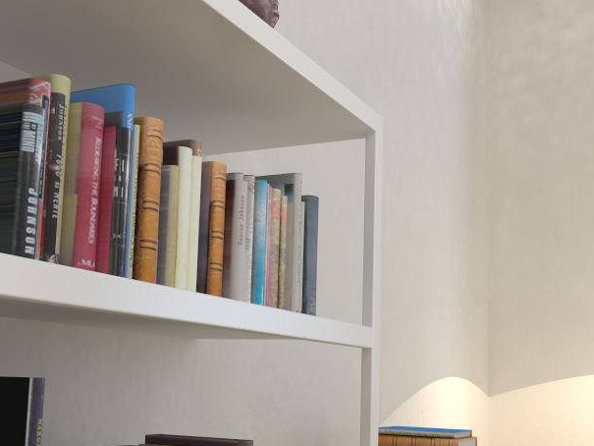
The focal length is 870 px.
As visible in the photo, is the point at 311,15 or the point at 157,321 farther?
the point at 311,15

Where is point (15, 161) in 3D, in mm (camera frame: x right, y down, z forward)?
(-319, -69, 981)

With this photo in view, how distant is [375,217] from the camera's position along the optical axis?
1856mm

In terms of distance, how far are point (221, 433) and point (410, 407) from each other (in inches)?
56.8

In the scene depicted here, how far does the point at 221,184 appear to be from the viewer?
141cm

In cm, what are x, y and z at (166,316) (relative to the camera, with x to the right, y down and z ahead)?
(-17, 12, 114)

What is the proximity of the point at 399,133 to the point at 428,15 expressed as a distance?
724 mm

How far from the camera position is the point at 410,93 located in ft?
11.8

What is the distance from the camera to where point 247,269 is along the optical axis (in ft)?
4.79

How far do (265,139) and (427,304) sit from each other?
1.86 m

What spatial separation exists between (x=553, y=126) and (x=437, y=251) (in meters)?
1.25

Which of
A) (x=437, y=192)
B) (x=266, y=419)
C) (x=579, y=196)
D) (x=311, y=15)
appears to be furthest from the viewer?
(x=579, y=196)

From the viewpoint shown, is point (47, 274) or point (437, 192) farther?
point (437, 192)

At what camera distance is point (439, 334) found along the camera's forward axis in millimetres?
3776

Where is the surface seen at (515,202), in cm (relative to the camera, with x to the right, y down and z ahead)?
(115, -10, 462)

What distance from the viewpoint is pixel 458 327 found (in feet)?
13.3

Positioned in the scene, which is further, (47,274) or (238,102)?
(238,102)

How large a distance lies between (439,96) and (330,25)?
1209mm

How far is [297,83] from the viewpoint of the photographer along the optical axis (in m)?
1.60

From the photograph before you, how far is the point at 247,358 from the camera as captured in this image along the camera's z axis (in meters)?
2.25

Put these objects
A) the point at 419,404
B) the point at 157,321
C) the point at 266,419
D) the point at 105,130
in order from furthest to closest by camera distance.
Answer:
the point at 419,404 > the point at 266,419 > the point at 157,321 > the point at 105,130

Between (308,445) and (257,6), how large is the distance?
134 centimetres

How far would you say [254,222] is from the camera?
1514mm
